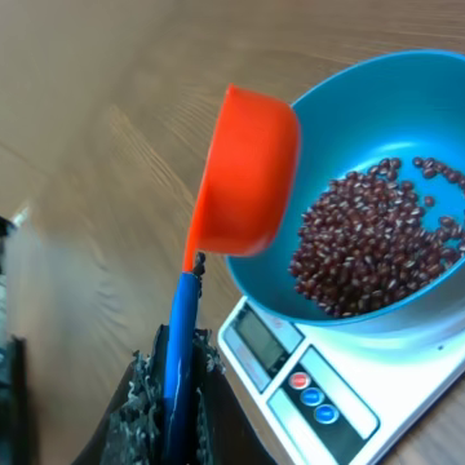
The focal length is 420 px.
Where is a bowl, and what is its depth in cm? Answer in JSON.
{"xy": [417, 103], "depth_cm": 25.1}
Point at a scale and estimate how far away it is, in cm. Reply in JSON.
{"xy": [342, 388], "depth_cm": 25.7}
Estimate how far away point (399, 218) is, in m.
0.255
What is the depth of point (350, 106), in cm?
27.6
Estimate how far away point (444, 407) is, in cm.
23.3
